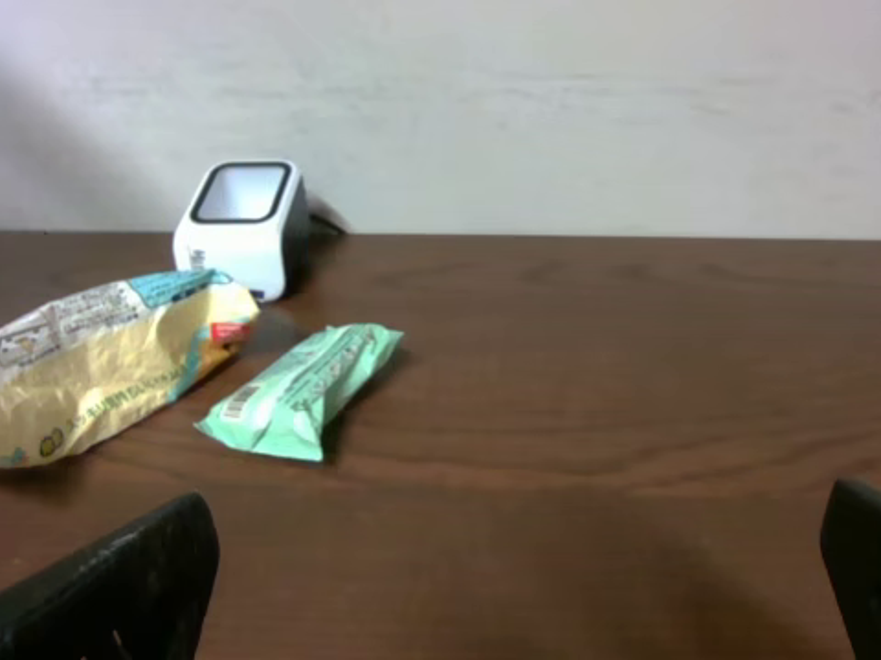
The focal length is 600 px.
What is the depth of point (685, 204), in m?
0.584
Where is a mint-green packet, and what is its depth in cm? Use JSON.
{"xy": [270, 418], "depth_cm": 32.7}
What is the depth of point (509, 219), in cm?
60.0
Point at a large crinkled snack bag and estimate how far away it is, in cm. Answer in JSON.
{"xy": [96, 358], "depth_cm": 34.4}
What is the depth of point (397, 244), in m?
0.589
